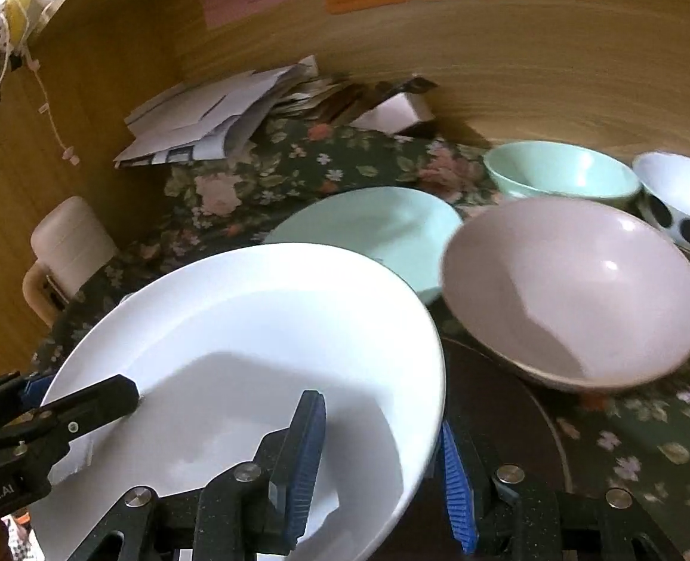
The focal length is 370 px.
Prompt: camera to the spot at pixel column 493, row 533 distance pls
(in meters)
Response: 0.056

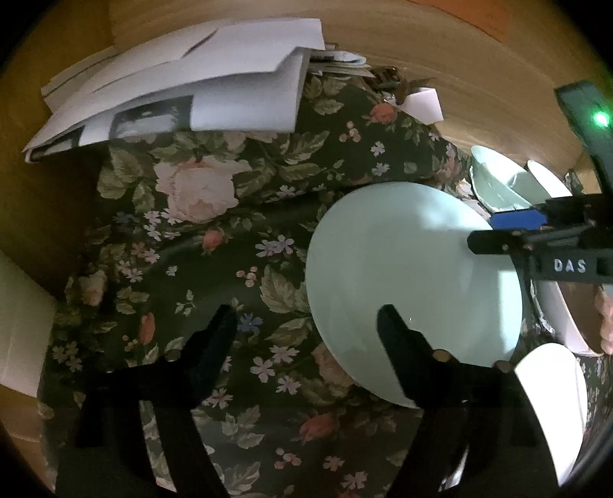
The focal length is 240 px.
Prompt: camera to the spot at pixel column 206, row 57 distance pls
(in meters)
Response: 0.067

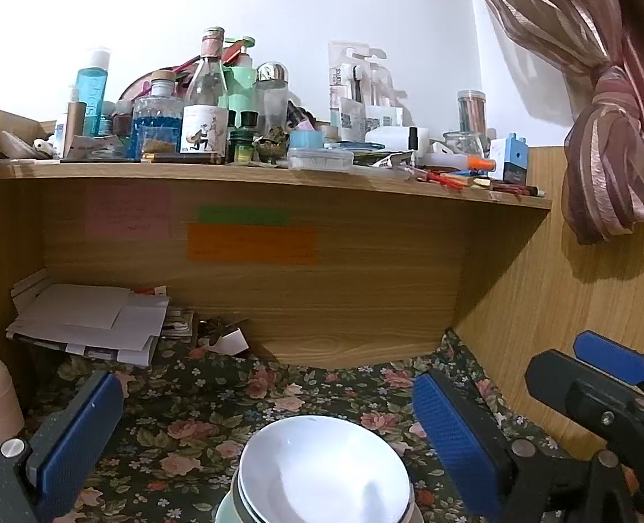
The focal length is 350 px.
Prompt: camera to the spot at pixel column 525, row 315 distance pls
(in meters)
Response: 0.500

